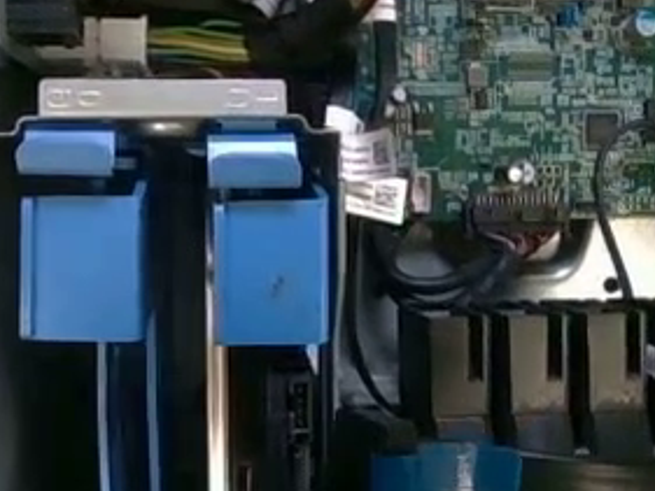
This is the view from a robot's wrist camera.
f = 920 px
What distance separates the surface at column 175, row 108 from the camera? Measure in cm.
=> 16.3 cm
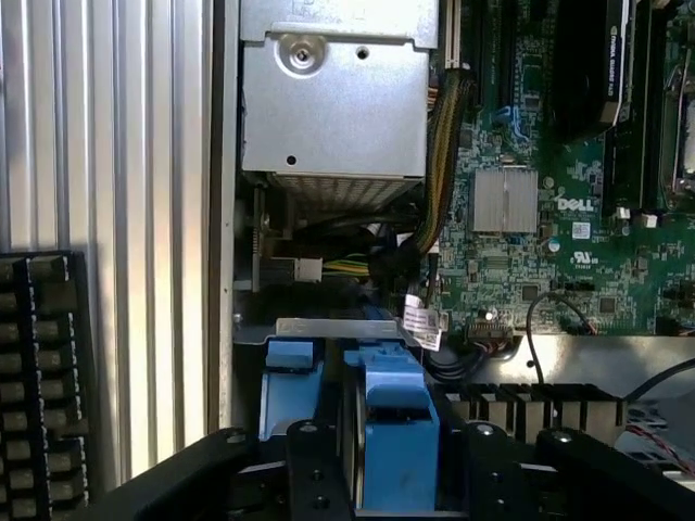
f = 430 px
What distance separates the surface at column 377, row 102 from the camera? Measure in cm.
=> 14.5 cm
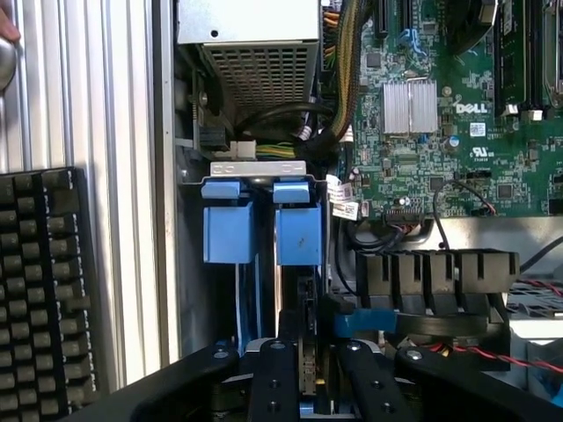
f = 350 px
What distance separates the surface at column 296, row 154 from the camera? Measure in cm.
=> 23.0 cm
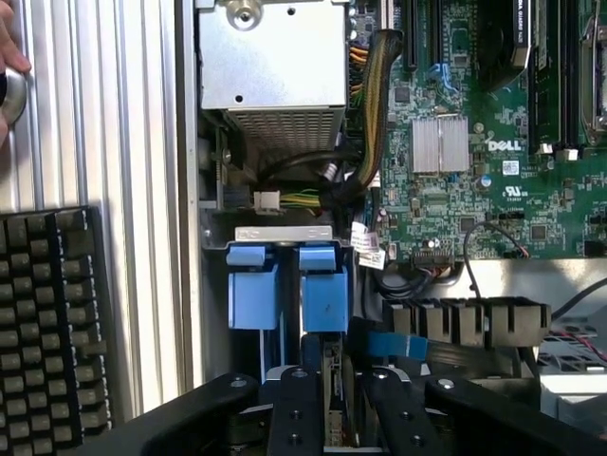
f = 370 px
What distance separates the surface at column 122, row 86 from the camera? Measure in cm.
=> 33.4 cm
